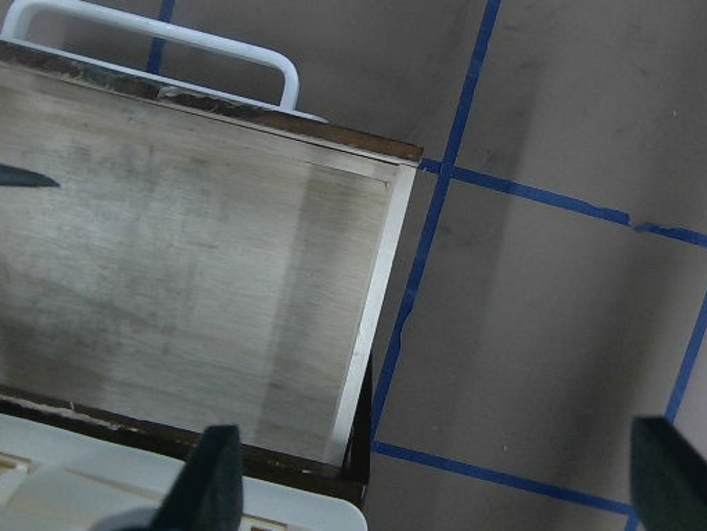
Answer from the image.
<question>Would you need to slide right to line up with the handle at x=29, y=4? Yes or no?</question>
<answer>No</answer>
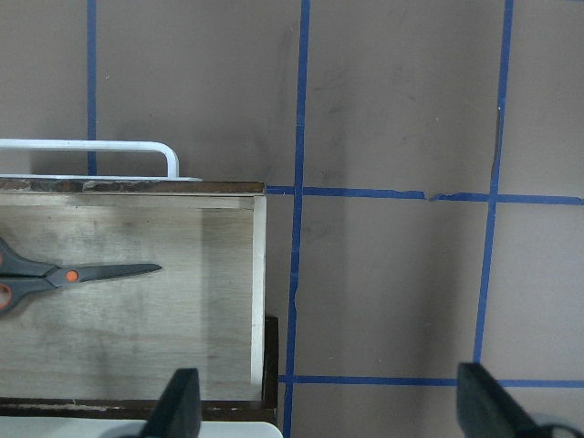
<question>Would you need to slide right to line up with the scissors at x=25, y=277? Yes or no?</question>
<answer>No</answer>
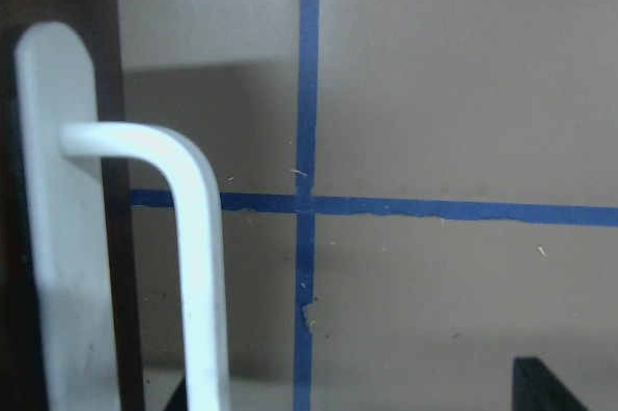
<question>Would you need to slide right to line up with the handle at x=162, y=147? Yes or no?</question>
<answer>No</answer>
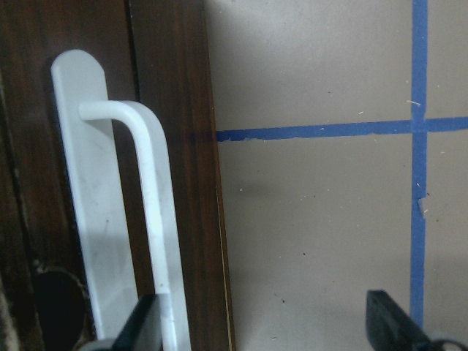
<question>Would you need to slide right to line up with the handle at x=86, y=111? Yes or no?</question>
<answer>No</answer>
